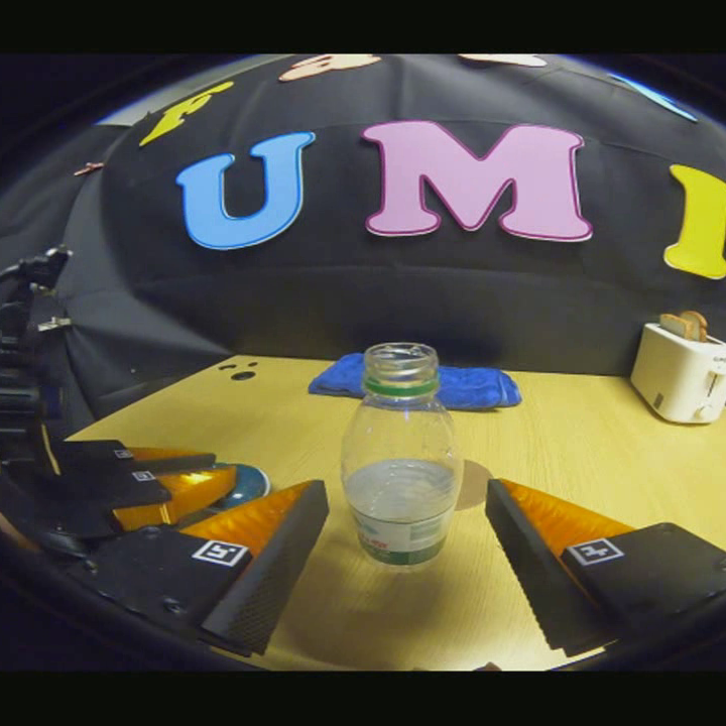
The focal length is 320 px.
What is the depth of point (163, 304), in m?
0.612
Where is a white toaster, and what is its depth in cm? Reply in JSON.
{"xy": [682, 381], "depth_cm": 38.8}
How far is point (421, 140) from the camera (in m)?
0.429
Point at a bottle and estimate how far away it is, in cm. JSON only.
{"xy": [403, 470], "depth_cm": 15.3}
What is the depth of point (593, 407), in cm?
50.4
